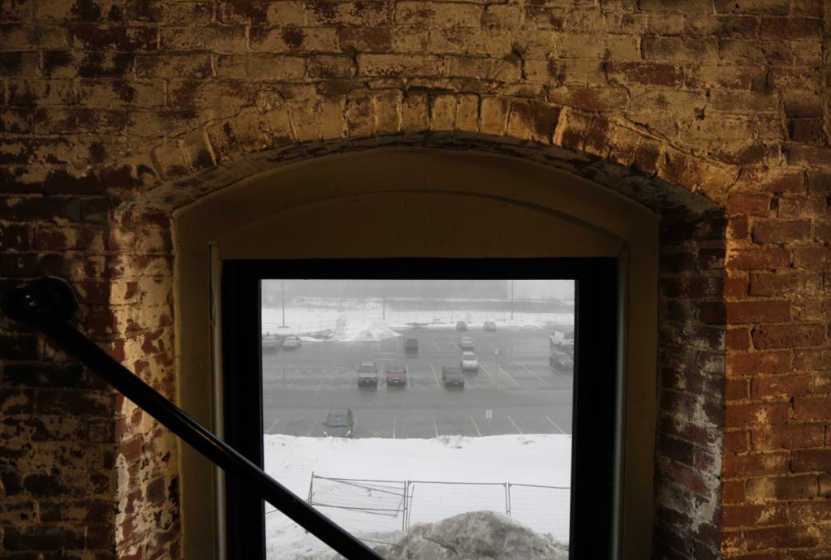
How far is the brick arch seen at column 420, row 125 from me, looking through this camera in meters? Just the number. 1.4
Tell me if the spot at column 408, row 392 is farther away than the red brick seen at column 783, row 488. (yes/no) Yes
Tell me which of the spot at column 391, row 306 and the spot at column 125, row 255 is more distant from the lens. spot at column 391, row 306
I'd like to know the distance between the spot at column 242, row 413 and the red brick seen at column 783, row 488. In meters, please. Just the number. 1.6
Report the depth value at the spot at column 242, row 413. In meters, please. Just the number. 1.8
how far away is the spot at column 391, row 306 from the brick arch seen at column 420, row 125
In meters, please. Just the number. 0.7
